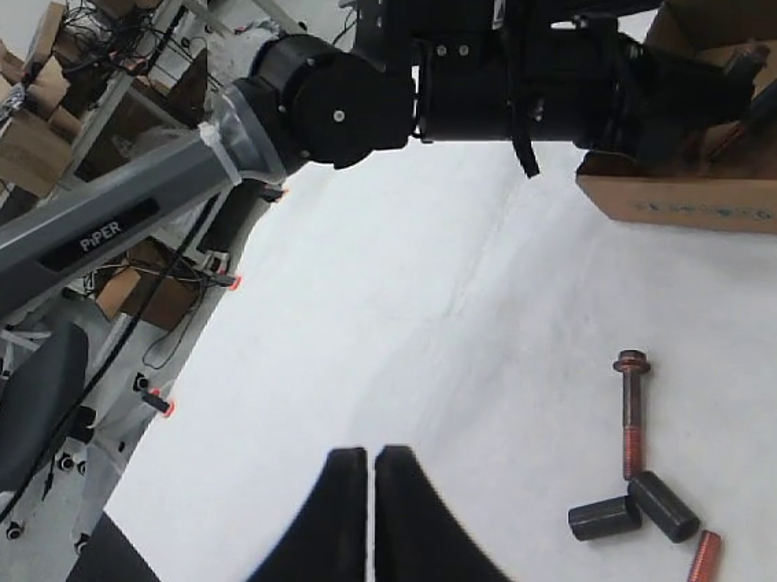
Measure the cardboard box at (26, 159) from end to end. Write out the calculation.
Actual size ≈ 20.0 cm
Opposite edges: (12, 181), (48, 128)
Size in the image = √((48 − 12)² + (181 − 128)²) = 64 px
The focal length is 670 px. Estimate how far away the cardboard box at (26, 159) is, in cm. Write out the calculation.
Distance = focal length × actual size / size in the image = 670 × 20.0 / 64 = 209.4 cm
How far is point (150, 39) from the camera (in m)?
2.380
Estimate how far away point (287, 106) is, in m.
0.352
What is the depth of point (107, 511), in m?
0.787
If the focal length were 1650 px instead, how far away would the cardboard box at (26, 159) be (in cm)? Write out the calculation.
Distance = focal length × actual size / size in the image = 1650 × 20.0 / 64 = 515.6 cm
